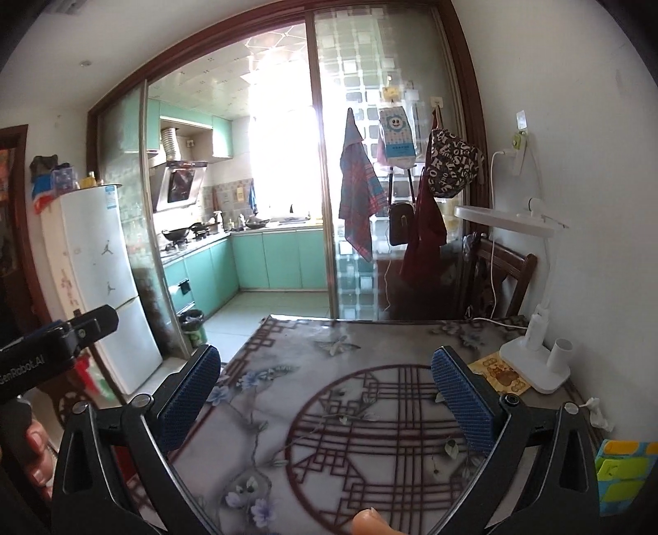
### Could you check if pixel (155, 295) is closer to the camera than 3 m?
Yes.

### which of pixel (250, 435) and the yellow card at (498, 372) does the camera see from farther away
yellow card at (498, 372)

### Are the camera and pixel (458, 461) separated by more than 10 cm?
Yes.

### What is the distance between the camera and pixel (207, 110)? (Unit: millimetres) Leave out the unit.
2376

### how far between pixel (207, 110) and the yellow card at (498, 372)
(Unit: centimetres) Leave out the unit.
342.7

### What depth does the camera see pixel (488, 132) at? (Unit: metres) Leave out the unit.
0.792

